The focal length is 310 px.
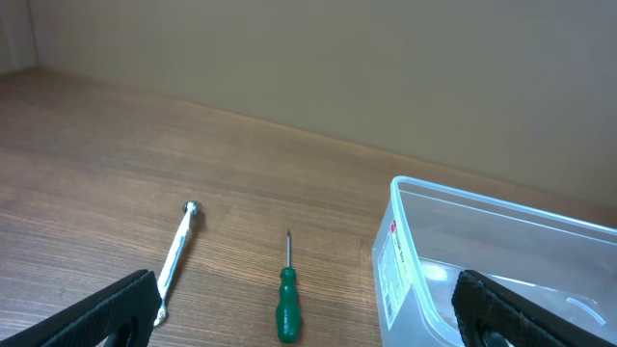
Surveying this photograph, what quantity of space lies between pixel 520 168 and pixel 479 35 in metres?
0.28

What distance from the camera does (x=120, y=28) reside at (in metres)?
0.54

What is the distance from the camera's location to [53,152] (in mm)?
381

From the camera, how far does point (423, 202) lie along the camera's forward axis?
1.107 ft

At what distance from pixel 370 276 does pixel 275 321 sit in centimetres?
11.8

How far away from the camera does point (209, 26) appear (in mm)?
532

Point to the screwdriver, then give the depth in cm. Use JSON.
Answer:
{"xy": [287, 304], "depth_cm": 26.6}

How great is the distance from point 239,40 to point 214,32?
44 mm

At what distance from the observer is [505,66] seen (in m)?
0.53

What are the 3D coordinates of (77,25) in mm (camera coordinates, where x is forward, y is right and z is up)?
(545, -409, 262)

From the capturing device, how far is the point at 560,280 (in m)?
0.37

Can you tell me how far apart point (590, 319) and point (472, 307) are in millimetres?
412

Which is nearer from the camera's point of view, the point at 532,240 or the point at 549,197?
the point at 532,240

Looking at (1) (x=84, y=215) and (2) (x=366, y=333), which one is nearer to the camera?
(2) (x=366, y=333)

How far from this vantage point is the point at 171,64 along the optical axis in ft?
1.86

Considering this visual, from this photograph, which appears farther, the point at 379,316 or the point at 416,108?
the point at 416,108

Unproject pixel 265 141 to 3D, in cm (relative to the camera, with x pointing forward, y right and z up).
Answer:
(53.8, -7.6, 5.7)

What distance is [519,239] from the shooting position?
0.35 metres
